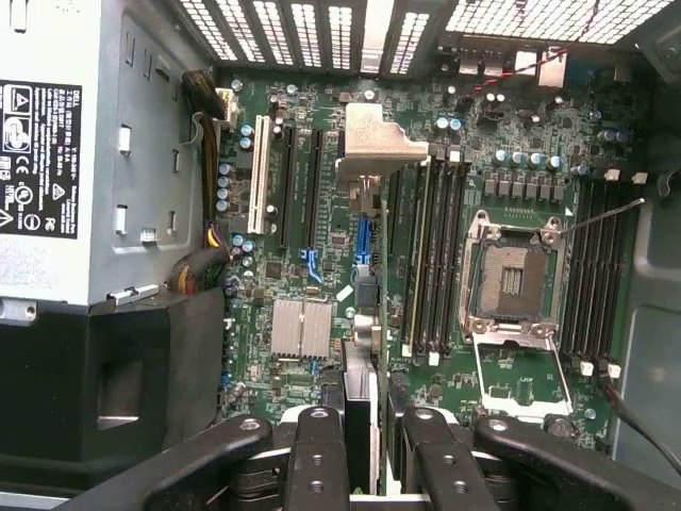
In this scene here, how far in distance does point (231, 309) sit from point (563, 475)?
271mm

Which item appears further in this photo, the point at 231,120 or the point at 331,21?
the point at 231,120

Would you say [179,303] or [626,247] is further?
[626,247]

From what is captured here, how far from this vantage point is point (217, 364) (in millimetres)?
296

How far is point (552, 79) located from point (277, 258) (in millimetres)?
232

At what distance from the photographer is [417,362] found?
0.314 metres

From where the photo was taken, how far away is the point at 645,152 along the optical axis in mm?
313

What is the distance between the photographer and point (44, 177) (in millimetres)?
177

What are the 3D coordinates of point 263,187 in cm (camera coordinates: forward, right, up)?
(30.6, -5.6, 5.3)

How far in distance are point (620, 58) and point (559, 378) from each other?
9.31 inches

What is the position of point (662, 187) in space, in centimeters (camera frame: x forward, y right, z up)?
(29.7, 23.2, 5.2)

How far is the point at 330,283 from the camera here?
12.71 inches

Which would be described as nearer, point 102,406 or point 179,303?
point 102,406

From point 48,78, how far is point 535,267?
1.047ft

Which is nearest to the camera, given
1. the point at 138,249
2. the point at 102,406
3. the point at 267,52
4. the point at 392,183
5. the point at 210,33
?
the point at 102,406

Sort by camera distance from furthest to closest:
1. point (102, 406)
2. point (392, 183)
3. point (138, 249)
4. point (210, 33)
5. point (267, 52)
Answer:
point (392, 183) > point (267, 52) > point (210, 33) > point (138, 249) > point (102, 406)

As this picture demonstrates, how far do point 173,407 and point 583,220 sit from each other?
1.015ft

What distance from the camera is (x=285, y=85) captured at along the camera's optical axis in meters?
0.315

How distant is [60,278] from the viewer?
0.179m

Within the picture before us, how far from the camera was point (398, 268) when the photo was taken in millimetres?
321

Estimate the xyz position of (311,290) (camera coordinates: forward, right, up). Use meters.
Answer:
(0.321, -0.022, -0.022)

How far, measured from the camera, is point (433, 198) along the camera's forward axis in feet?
1.032

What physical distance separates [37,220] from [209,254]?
0.320ft
